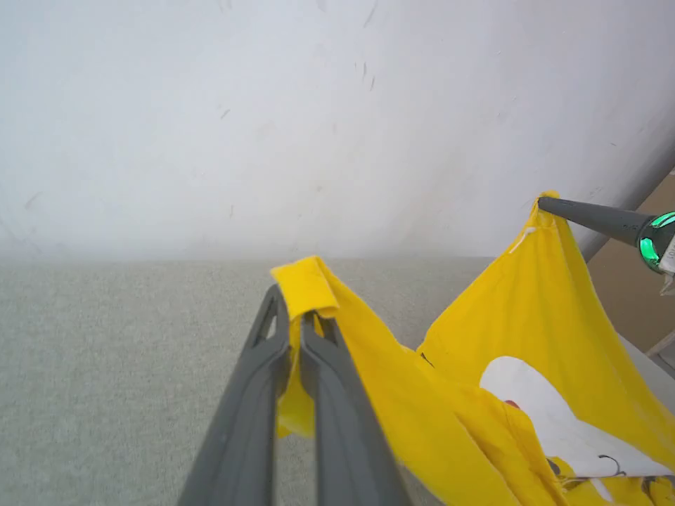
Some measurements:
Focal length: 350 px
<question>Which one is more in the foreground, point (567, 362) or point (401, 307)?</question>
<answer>Point (567, 362) is closer.</answer>
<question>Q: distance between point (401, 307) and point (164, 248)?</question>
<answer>Approximately 323 mm.</answer>
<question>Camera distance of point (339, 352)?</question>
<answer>76 mm from the camera.</answer>
